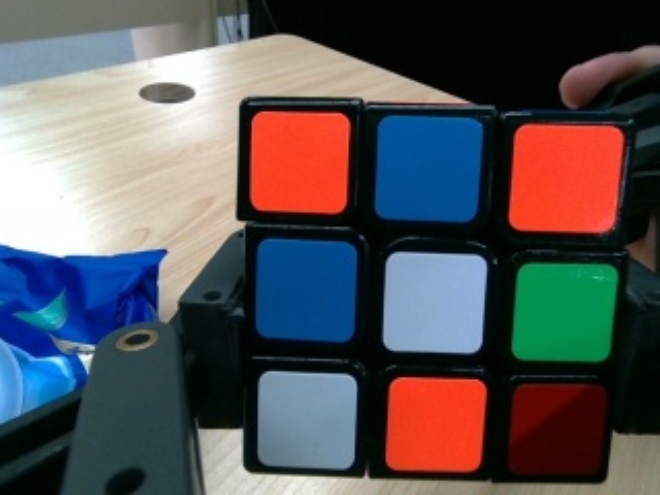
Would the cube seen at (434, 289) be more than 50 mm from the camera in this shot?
yes

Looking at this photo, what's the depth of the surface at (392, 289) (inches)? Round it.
I'd say 3 in.

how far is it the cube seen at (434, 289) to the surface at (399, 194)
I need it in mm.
About 16 mm apart.

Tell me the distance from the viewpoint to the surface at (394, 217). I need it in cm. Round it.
Close to 7 cm.

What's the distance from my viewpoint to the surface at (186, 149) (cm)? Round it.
Roughly 36 cm.

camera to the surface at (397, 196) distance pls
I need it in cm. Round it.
I'd say 7 cm.

